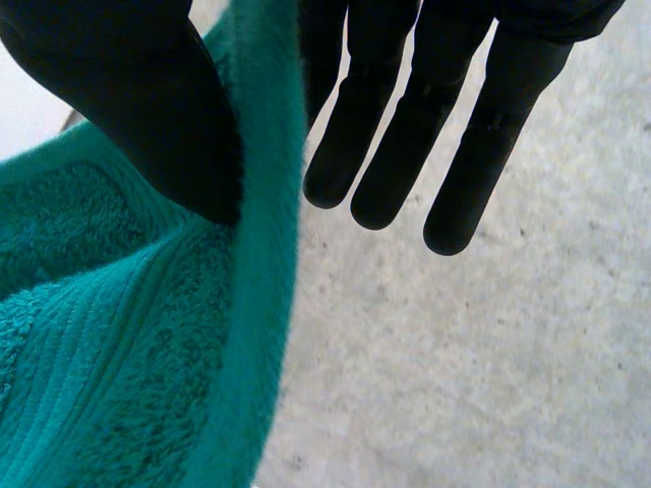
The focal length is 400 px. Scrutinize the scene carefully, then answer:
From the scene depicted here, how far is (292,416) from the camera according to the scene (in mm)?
705

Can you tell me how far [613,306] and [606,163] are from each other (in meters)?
0.24

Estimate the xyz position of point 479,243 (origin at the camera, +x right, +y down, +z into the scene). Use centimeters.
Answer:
(27.0, 0.5, 68.5)

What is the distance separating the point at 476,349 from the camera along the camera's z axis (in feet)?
2.17

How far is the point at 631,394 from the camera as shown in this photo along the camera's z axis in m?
0.60

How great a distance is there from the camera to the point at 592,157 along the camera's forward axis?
66.7 cm

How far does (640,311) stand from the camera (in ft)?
2.02

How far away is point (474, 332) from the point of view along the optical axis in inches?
26.17

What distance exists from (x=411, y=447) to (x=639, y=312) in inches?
16.43

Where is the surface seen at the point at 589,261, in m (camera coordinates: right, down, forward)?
(0.433, 0.034, 0.644)

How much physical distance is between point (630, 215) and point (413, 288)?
36.5 centimetres

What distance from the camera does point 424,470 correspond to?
64.9 cm

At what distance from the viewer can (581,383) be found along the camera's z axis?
2.034 feet

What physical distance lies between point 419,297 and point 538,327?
193 millimetres

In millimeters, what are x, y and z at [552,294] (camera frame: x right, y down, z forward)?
(376, 87, 648)

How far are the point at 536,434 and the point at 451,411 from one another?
0.13 meters

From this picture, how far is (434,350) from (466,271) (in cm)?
14.3

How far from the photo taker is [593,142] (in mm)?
670
